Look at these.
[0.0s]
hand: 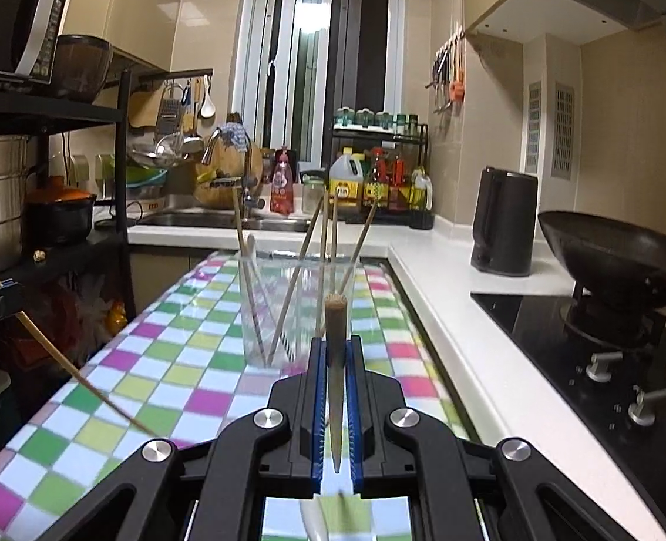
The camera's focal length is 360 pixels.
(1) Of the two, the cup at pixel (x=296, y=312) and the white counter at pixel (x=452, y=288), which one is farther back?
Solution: The white counter.
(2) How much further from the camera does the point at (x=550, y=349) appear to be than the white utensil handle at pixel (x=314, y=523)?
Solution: Approximately 18.2 cm.
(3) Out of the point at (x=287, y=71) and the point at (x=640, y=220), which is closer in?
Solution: The point at (x=640, y=220).
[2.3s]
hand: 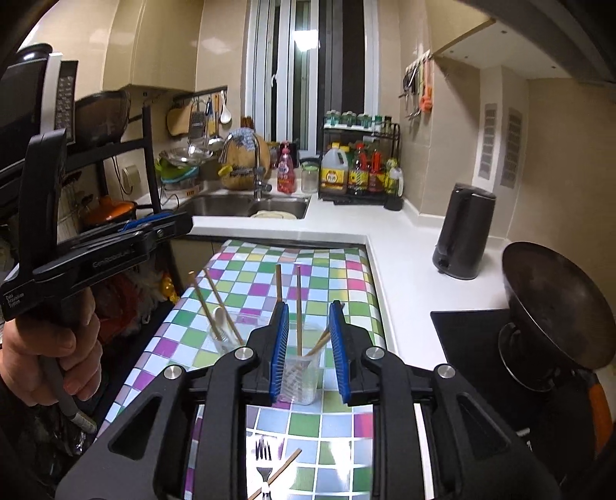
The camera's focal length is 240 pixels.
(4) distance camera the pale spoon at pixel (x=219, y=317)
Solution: Approximately 30.1 cm.
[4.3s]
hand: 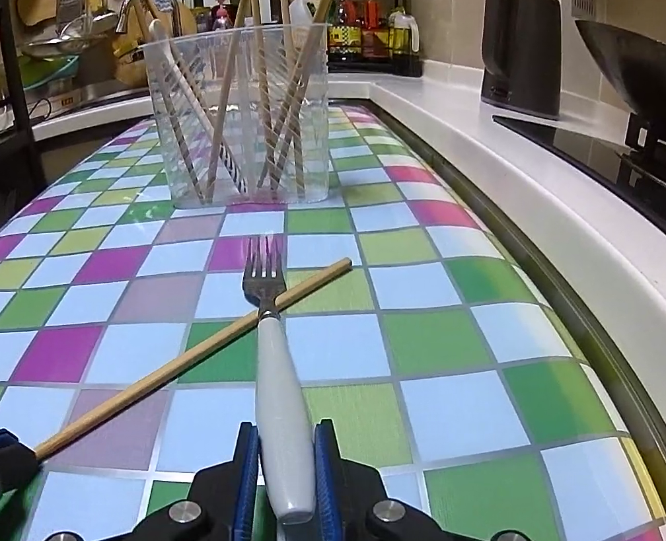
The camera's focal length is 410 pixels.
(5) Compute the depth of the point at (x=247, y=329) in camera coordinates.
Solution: Approximately 20.2 cm.
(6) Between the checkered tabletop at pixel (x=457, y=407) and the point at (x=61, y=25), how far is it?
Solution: Approximately 167.6 cm.
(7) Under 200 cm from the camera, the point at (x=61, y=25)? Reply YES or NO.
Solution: YES.
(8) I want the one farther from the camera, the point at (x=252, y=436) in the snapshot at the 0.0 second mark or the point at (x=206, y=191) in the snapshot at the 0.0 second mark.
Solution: The point at (x=206, y=191) in the snapshot at the 0.0 second mark.
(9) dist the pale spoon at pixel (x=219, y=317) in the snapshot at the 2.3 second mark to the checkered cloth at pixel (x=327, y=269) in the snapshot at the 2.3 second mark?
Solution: Approximately 42.1 cm.
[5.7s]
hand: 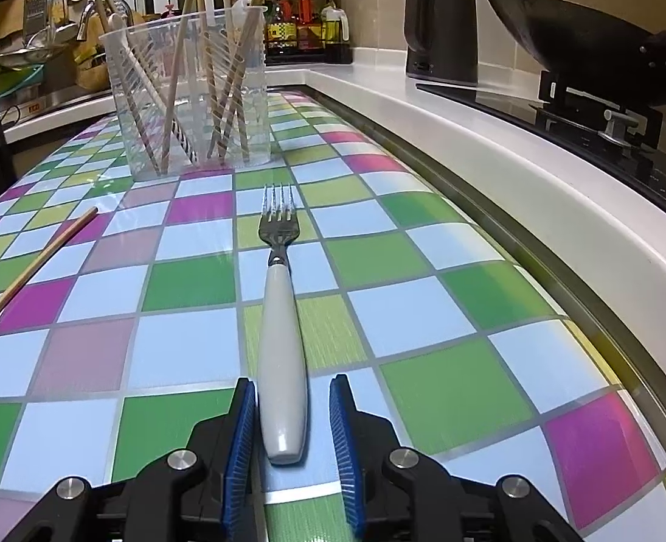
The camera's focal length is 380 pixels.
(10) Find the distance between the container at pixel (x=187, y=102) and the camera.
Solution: Approximately 30.0 cm.
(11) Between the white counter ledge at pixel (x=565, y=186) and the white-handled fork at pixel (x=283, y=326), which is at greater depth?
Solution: The white counter ledge.
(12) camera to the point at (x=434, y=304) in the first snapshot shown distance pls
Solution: Approximately 59.1 cm.
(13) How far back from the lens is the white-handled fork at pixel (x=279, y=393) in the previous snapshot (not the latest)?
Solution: Approximately 13.4 cm.
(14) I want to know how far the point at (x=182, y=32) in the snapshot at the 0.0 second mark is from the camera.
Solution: Approximately 132.1 cm.
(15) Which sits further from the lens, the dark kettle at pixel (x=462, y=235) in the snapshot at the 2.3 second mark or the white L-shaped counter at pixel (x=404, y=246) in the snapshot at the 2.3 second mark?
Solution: The white L-shaped counter.
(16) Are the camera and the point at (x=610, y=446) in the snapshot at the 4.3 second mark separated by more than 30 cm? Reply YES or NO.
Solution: NO.
